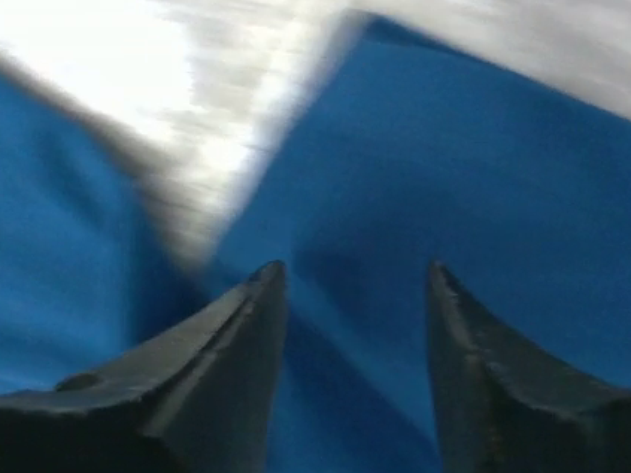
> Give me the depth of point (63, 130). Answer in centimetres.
14.6 cm.
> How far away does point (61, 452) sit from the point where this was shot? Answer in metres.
0.052 m.
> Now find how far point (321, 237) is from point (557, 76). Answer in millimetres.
71 mm.
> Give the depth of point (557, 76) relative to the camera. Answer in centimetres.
13.1 cm.
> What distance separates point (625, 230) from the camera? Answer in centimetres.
14.4 cm.
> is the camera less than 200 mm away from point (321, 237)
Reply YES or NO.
YES.
